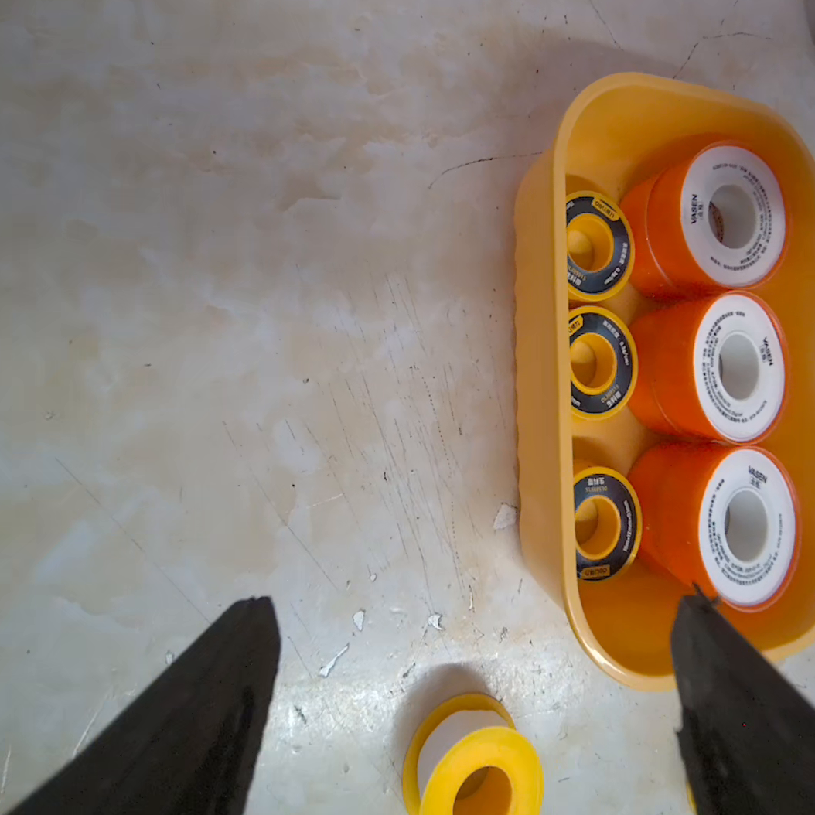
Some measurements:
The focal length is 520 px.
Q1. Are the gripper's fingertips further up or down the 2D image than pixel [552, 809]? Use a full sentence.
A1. The gripper's fingertips are further up in the 2D image.

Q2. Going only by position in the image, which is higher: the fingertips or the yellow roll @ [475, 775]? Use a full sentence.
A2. In the image, the fingertips appear higher than the yellow roll @ [475, 775].

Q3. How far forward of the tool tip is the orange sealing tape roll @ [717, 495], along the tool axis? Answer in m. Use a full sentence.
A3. In the pointing direction, the distance still to close between the jaws and the orange sealing tape roll @ [717, 495] is 0.121 meters.

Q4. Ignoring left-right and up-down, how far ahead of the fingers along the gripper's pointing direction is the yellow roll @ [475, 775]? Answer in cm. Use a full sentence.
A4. To be level with the yellow roll @ [475, 775], the gripper must still advance 6.1 centimeters.

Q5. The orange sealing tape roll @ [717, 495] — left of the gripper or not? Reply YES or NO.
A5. NO

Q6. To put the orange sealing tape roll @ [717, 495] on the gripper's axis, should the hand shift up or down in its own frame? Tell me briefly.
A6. Shift down.

